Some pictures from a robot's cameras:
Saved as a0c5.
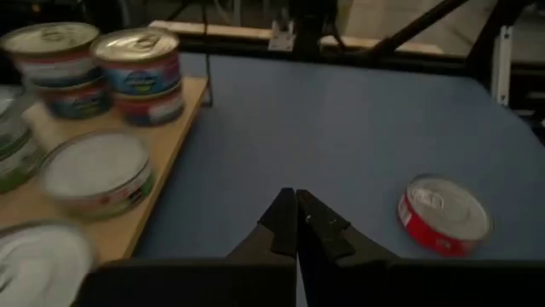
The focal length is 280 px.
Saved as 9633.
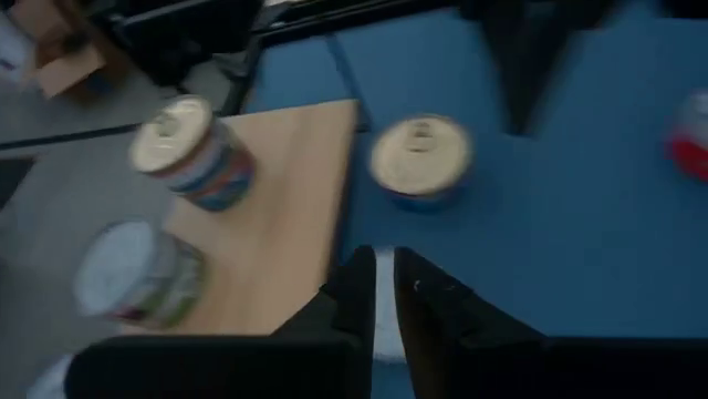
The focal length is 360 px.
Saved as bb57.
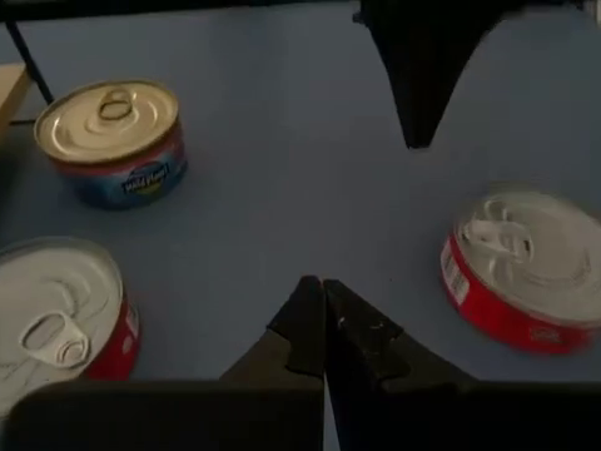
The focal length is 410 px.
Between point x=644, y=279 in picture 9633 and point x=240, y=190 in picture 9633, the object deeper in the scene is point x=240, y=190 in picture 9633.
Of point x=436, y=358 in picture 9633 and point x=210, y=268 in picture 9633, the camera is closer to point x=436, y=358 in picture 9633.
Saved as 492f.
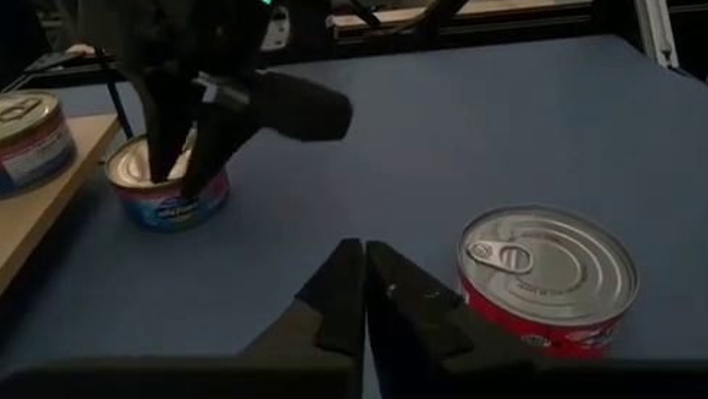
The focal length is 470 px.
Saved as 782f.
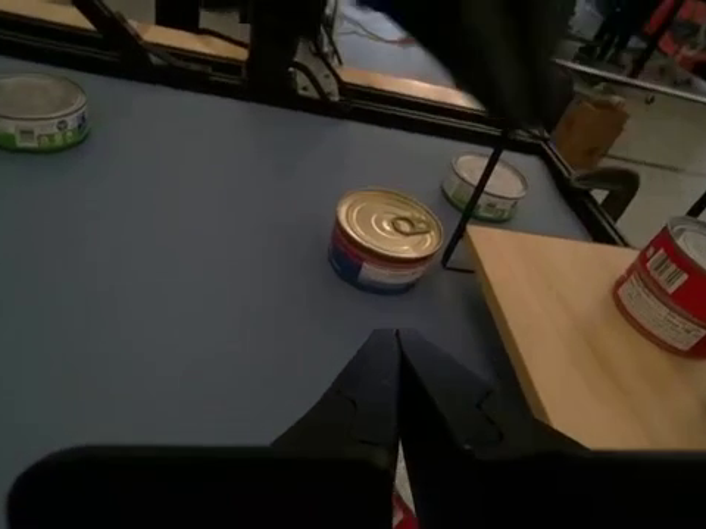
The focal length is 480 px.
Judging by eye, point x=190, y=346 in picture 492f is 25.5 cm from the camera.
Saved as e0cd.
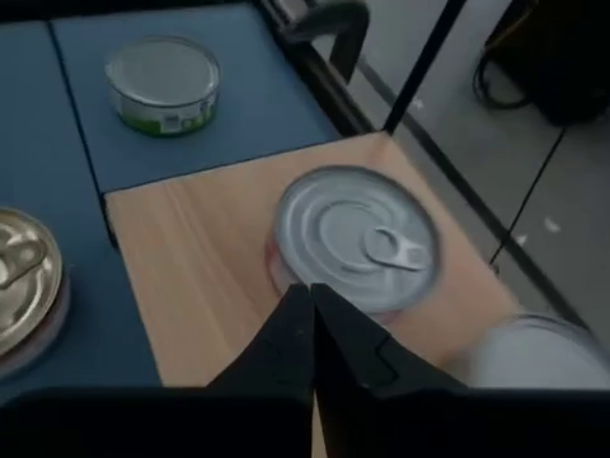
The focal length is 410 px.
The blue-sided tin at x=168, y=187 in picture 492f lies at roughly 30.9 cm from the camera.
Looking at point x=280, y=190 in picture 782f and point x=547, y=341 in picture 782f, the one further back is point x=280, y=190 in picture 782f.
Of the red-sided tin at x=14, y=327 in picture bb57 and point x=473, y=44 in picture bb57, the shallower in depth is the red-sided tin at x=14, y=327 in picture bb57.
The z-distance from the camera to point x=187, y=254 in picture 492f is 31.5 cm.
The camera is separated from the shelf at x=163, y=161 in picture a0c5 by 28.6 cm.
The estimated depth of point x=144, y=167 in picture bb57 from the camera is 23.9 cm.
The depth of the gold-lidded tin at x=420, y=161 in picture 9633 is 31.6 cm.
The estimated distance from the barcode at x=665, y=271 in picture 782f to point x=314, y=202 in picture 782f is 28.0 cm.
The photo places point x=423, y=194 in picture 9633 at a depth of 29.9 cm.
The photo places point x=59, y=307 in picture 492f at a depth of 28.2 cm.
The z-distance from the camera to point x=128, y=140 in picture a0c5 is 25.6 cm.
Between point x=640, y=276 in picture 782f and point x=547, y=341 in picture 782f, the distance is 9.2 cm.
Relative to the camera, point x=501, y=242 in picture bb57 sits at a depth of 20.1 cm.
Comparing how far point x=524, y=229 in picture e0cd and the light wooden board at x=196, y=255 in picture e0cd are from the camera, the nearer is the light wooden board at x=196, y=255 in picture e0cd.
